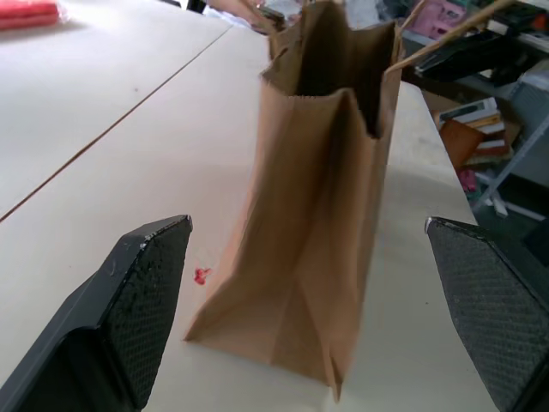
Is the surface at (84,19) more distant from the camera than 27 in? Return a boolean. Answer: false
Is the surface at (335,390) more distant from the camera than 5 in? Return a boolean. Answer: true
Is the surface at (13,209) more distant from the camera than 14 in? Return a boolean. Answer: false
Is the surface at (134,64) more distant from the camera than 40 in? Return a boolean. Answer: false
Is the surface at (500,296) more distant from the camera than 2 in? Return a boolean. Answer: true
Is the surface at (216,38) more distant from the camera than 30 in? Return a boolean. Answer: false
